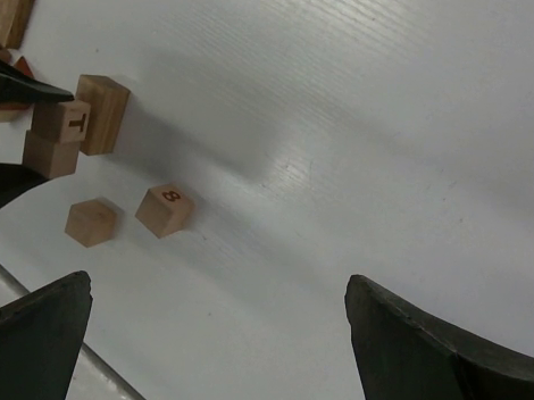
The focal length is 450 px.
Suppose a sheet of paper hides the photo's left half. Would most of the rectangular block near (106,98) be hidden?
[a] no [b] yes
[b]
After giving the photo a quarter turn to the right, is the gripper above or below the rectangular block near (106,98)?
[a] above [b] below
[b]
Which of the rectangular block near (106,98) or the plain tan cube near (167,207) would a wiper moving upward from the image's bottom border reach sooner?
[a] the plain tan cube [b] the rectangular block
[a]
